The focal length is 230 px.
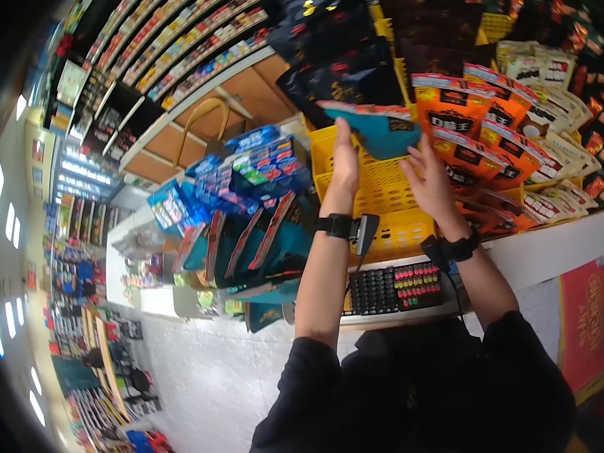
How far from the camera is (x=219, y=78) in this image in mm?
1411

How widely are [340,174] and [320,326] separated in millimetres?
238

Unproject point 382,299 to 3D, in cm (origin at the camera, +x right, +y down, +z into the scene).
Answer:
(18.9, 17.6, 51.0)

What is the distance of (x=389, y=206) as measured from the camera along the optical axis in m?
0.59

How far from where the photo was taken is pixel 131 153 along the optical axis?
78.61 inches

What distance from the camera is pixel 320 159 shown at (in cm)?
54.5

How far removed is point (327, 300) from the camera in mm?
341

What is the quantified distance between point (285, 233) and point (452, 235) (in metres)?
0.30

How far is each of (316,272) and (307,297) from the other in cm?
4.1

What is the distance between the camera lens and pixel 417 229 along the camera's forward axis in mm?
613

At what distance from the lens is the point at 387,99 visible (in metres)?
0.48

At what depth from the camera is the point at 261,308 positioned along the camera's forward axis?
658mm

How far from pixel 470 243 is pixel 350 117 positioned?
29.0 centimetres

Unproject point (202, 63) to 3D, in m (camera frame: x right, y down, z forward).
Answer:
(-0.796, -1.202, 1.305)

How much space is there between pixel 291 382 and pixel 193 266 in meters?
0.43

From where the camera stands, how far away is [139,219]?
149.3 centimetres

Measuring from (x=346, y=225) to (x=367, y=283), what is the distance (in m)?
0.24

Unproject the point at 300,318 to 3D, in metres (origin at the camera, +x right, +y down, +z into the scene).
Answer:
(-0.006, 0.142, 0.342)
